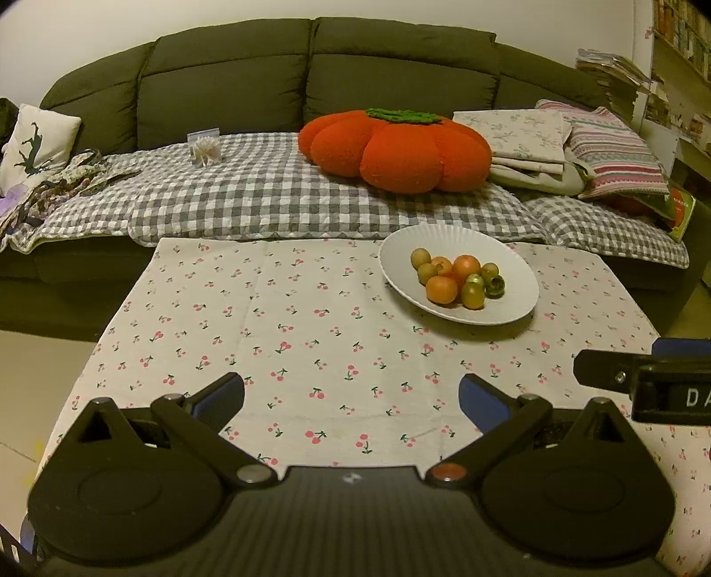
**I'd like the distance from the camera to the cherry-print cloth located at (289, 328).
A. 14.5 in
B. 10.1 in
C. 20.9 in
D. 30.1 in**
A

**what depth is the dark sofa located at (231, 75) at
A. 69.4 in
B. 151.8 in
C. 332.3 in
D. 31.7 in**
D

**Is the gap between the camera and the white ribbed plate located at (511, 266) smaller than 9.4 in?
A. Yes
B. No**
B

**What distance separates the grey checked blanket located at (266, 195) from the camera?
A. 10.8 in
B. 20.0 in**
B

**The grey checked blanket located at (266, 195) is how far from the dark sofa located at (231, 75)?
A. 25.4 in
B. 17.9 in**
A

**Out of the orange pumpkin cushion located at (395, 148) and the striped pillow located at (613, 155), which one is the farther away?
A. the orange pumpkin cushion
B. the striped pillow**
B

